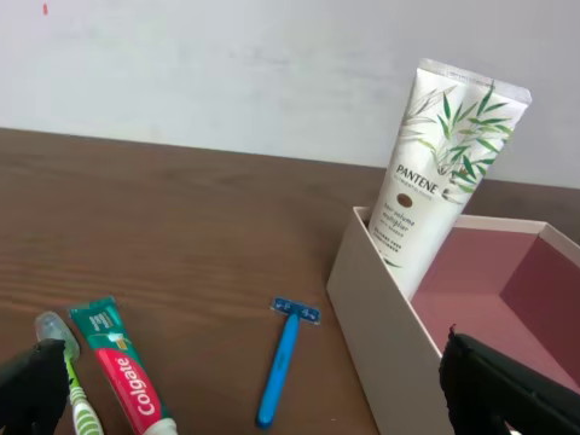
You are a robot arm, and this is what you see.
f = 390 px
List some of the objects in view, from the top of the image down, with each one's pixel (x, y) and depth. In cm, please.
- white Pantene tube: [456, 123], 23.5 cm
- blue razor: [296, 312], 33.2 cm
- Colgate toothpaste tube: [100, 324], 28.2 cm
- green white toothbrush: [47, 324], 26.1 cm

